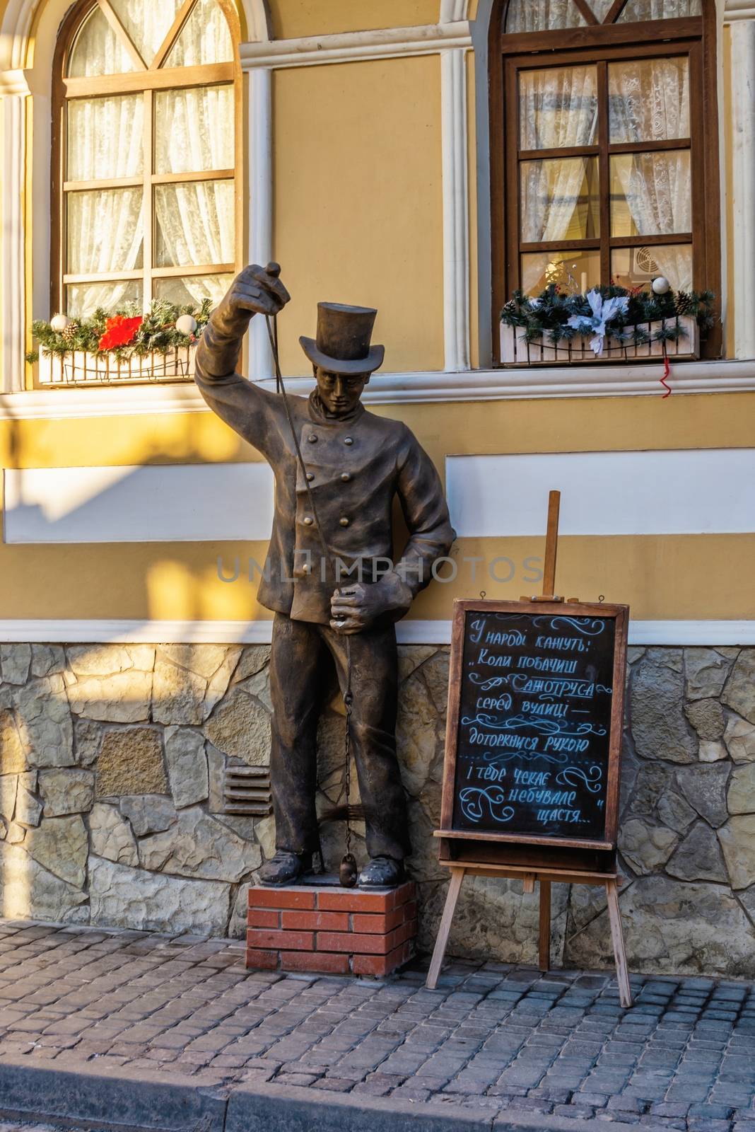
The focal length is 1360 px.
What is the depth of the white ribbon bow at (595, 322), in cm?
569.1
